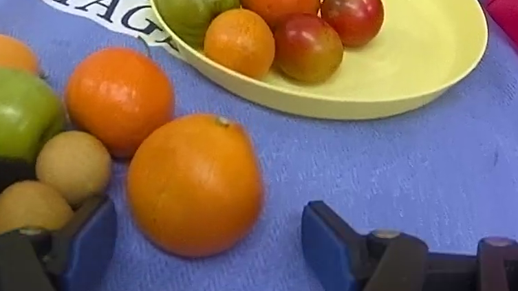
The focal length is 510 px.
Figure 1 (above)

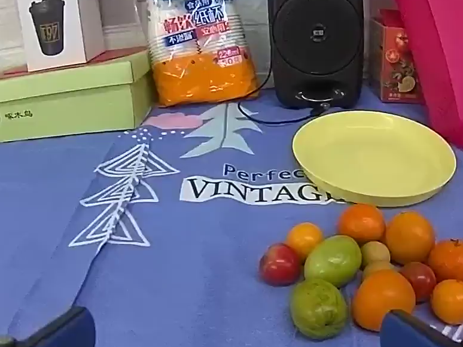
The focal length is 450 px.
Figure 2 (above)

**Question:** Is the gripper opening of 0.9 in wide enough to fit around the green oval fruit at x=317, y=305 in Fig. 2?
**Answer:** no

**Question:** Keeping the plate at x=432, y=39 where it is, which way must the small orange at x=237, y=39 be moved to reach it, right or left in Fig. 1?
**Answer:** right

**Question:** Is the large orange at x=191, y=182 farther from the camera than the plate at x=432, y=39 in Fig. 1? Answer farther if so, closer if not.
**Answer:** closer

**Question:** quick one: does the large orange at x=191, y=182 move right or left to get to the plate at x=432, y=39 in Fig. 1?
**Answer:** right

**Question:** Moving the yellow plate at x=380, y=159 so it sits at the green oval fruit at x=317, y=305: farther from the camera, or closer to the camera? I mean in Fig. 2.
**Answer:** closer

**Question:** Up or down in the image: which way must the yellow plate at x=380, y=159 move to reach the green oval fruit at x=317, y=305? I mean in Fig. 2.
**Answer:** down

